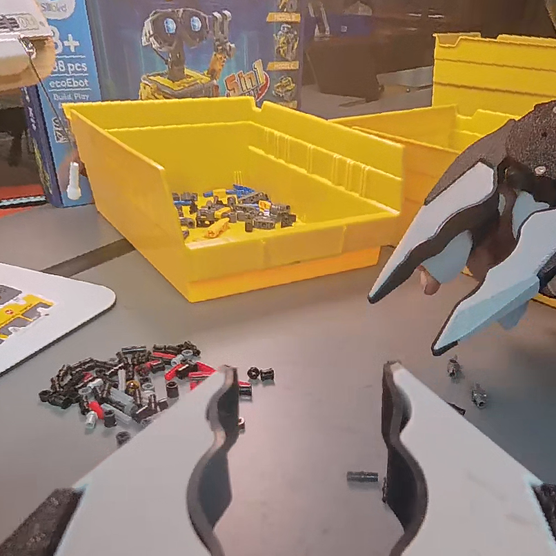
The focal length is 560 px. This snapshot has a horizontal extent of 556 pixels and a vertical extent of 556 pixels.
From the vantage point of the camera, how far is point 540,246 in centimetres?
30.3

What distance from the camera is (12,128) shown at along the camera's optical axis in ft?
6.631

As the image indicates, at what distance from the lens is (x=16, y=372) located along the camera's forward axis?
1.195ft

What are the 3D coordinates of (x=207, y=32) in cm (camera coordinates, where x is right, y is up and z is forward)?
(-7.1, 24.5, 70.5)

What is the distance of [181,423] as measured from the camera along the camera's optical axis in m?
0.108

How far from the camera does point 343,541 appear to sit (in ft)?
0.758

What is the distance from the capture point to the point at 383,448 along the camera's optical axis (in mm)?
293

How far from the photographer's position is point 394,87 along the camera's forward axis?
4.092ft

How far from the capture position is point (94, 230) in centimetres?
61.5

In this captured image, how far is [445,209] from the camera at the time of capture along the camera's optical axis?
34.3cm
